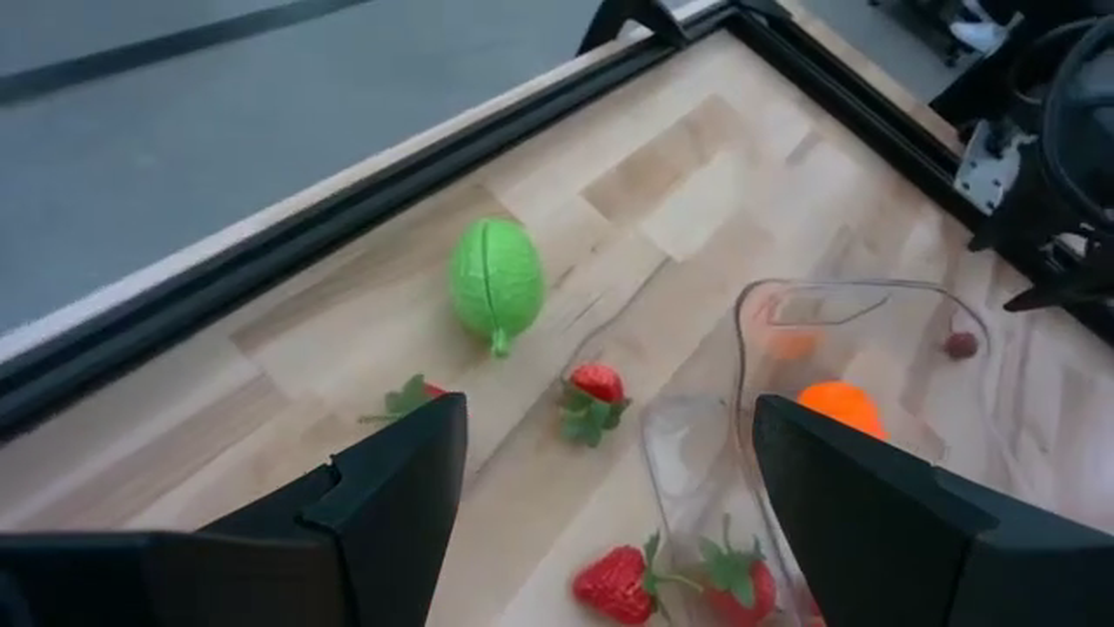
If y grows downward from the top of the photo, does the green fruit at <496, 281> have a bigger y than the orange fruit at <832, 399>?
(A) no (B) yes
A
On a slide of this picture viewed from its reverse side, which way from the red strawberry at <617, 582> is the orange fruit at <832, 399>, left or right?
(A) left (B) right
A
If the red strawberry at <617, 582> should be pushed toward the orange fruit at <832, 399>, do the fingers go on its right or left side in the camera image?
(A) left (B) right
A
